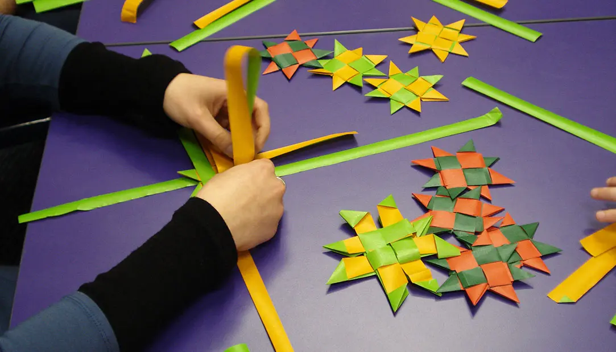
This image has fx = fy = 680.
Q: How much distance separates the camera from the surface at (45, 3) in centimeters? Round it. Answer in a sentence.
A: In camera coordinates, the surface at (45, 3) has a depth of 93 cm.
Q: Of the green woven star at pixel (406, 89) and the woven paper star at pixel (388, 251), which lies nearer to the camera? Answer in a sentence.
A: Measured from the camera, the closer of the green woven star at pixel (406, 89) and the woven paper star at pixel (388, 251) is the woven paper star.
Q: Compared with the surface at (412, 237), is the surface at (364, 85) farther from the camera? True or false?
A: True.
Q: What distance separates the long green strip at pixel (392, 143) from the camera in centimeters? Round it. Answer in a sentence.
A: In this image, the depth of the long green strip at pixel (392, 143) is roughly 76 cm.
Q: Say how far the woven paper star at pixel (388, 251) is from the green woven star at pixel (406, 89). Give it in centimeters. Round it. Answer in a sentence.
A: The vector from the woven paper star at pixel (388, 251) to the green woven star at pixel (406, 89) has a length of 23 cm.
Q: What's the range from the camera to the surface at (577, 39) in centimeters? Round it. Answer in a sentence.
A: The depth of the surface at (577, 39) is 87 cm.
